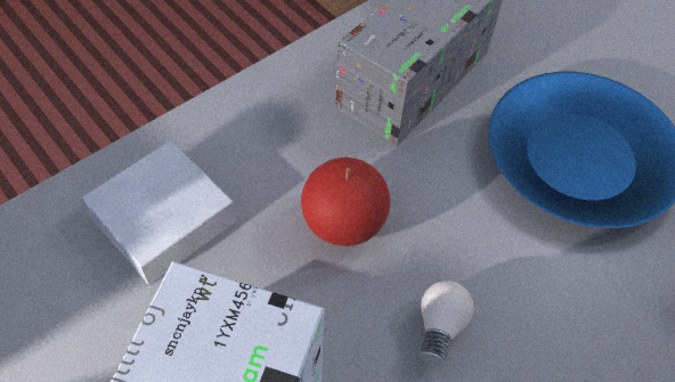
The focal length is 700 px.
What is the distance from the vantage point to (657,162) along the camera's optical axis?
525 mm

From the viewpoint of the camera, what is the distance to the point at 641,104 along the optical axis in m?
0.549

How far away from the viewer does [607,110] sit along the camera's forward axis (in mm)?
555

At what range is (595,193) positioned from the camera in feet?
1.693

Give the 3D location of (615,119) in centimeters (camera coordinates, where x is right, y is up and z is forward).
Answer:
(22.0, 5.7, 55.2)

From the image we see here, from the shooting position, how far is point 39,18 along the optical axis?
179.2 cm

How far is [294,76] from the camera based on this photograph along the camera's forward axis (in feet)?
1.892

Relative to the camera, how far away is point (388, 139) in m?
0.539

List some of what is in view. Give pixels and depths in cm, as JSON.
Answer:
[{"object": "box", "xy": [160, 210], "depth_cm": 46.9}, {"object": "plate", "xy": [588, 149], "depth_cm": 53.8}, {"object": "bulb", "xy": [444, 318], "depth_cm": 43.0}]

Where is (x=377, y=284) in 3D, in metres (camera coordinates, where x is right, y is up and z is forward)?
(0.027, -0.064, 0.473)

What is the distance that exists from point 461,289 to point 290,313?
218 millimetres

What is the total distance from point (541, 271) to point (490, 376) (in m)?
0.087

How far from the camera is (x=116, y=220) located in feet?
1.522

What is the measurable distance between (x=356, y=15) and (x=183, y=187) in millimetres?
242

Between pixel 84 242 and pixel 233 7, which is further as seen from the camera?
pixel 233 7

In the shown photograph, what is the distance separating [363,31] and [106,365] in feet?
0.938
